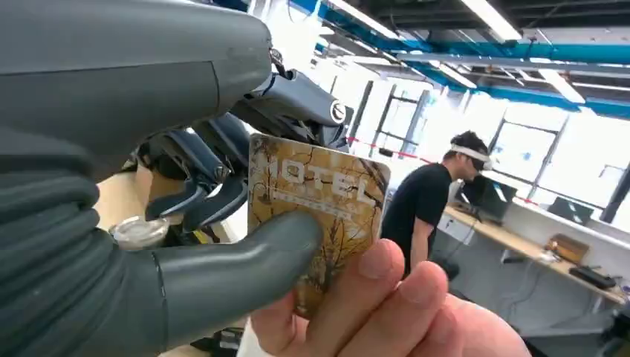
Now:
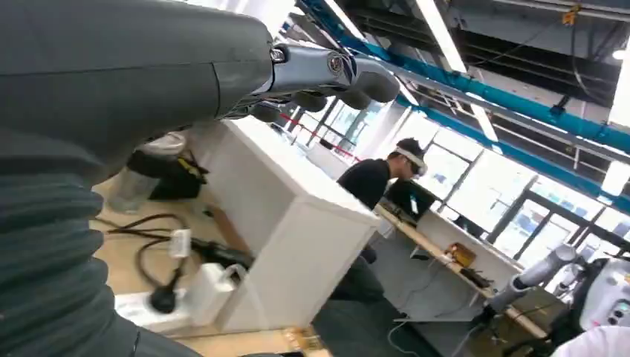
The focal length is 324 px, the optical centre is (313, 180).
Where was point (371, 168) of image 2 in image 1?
[426, 175]
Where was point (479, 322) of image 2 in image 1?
[613, 336]
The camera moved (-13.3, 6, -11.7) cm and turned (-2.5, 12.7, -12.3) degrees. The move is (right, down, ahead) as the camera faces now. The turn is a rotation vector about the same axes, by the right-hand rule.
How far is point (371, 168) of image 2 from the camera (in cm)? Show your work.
Match in image 1: (426, 175)
Lens distortion: small
With the camera's turn undone = (426, 175) rotated by (2.5, -12.7, 12.3) degrees = (351, 177)
Parallax in x = 351 - 371 = -20 px
Pixels from centre = 351 - 313 = 38 px
Depth = (focal length * move right - pixels from centre * move ahead) / parallax = (324 * (-13.3) - 38 * (-11.7)) / (-20) = (-4309.2 - (-444.6)) / (-20) = -3864.6 / (-20) = 193.2 cm
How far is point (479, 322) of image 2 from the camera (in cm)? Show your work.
Match in image 1: (613, 336)
Lens distortion: small
With the camera's turn undone = (613, 336) rotated by (2.5, -12.7, 12.3) degrees = (467, 342)
Parallax in y = 342 - 322 = 20 px
Pixels from centre = 342 - 180 = 162 px
Depth = (focal length * move down - pixels from centre * move ahead) / parallax = (324 * 6 - 162 * (-11.7)) / 20 = (1944 - (-1895.4)) / 20 = 3839.4 / 20 = 192.0 cm
